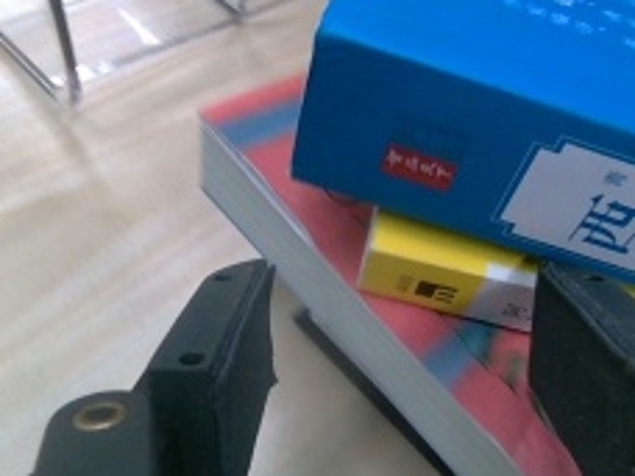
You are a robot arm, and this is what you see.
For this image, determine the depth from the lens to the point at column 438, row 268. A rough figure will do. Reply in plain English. I'd estimate 0.10 meters.
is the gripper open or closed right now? it's open, with a wide gap between the two black fingers.
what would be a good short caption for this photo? boxes stacked on a thick book
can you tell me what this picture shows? a blue box and a smaller yellow box sit on a thick red book with a blue stripe, seen between two black gripper fingers above a pale floor.
